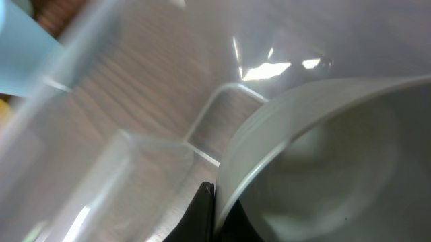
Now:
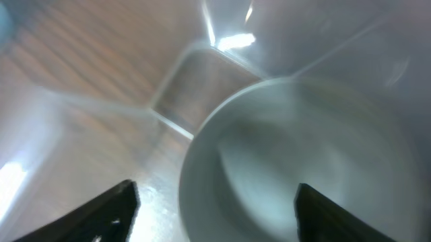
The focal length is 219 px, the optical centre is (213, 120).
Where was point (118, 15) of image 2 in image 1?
[159, 61]
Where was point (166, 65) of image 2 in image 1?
[200, 103]
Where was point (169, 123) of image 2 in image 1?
[202, 154]
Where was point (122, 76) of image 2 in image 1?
[162, 113]
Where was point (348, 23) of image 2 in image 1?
[368, 60]
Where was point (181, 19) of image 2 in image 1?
[213, 63]
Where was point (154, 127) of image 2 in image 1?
[189, 158]
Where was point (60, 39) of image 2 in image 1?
[112, 82]
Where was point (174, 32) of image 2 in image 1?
[207, 74]
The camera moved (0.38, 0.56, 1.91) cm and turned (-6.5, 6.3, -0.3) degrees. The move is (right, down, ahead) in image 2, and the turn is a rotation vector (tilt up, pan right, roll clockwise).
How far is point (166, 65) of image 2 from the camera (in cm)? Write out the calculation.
Match in image 1: (200, 103)
Lens distortion: small
With the camera's turn undone = (200, 103) rotated by (6.5, -6.3, 0.3) degrees = (175, 77)
Shift in y = 77 − 65 = 12 px
Pixels from centre = 77 − 120 = -43 px
Depth = (focal length × move down − pixels from centre × move ahead) / shift = (219 × 0.56 − (-43) × 1.91) / 12 = (122.64 − (-82.13)) / 12 = 204.77 / 12 = 17.1 cm
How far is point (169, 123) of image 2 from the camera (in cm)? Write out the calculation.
Match in image 1: (202, 154)
Lens distortion: small
With the camera's turn undone = (202, 154) rotated by (6.5, -6.3, 0.3) degrees = (178, 129)
Shift in x = 178 − 169 = 9 px, too small to triangulate
Depth by eye ≈ 17.2 cm
